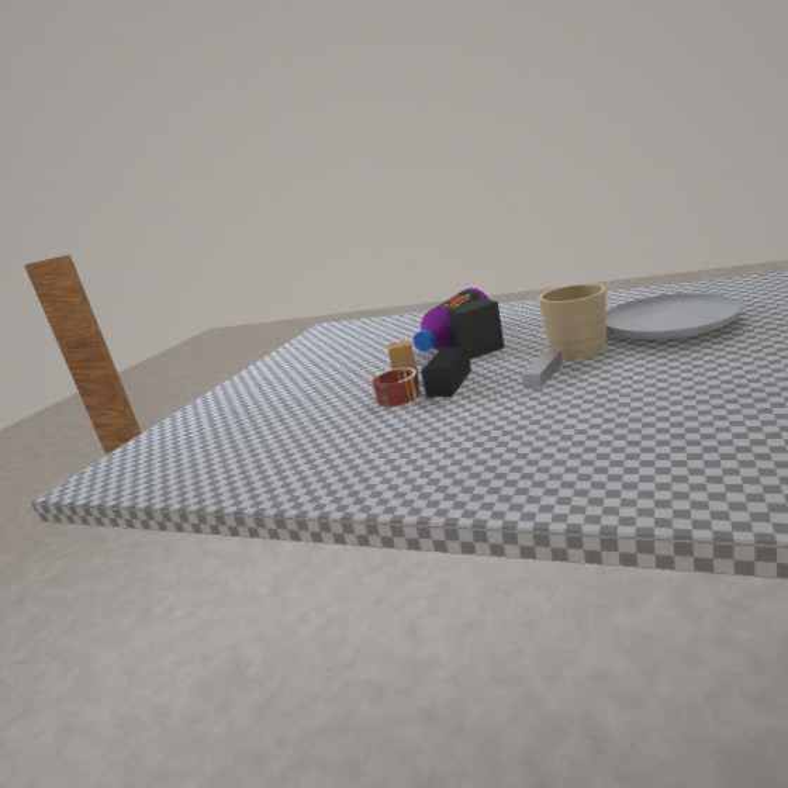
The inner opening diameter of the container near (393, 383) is 5.0 centimeters.
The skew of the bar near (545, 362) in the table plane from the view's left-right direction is 57 degrees.
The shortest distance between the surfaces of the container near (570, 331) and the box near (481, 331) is 7.1 centimeters.
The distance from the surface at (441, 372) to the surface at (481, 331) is 15.3 centimeters.
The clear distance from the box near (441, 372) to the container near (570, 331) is 10.5 centimeters.
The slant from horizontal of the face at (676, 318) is 0 degrees.
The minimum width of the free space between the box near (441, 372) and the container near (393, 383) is 1.2 centimeters.
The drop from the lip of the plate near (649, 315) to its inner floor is 1.9 centimeters.
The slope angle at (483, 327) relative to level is 90 degrees.
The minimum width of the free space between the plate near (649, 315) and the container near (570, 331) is 0.9 centimeters.
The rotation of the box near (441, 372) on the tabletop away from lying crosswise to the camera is 67 degrees.
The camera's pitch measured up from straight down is 70 degrees.
